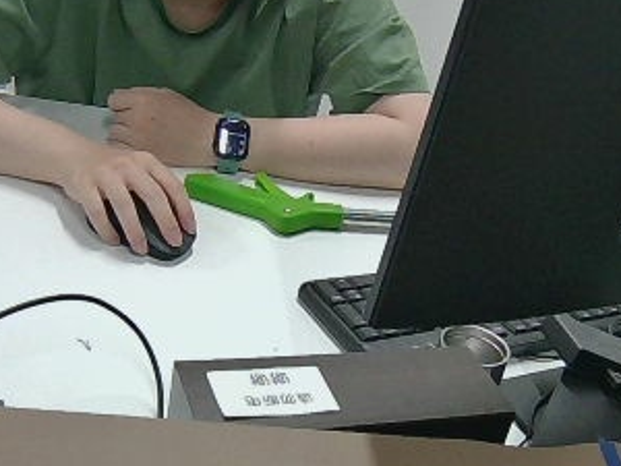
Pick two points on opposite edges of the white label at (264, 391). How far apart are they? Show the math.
Real size ≈ 7.8 cm
Opposite edges: (215, 395), (328, 388)
Apparent size = sqrt((328 - 215)^2 + (395 - 388)^2) = 113 px
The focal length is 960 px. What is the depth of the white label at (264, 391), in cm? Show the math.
Depth = focal length * real size / apparent size = 960 * 7.8 / 113 = 66.3 cm
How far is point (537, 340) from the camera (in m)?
0.85
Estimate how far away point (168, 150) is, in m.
1.01
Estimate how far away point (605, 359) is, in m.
0.76
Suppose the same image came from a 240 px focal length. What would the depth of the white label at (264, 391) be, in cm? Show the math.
Depth = focal length * real size / apparent size = 240 * 7.8 / 113 = 16.6 cm
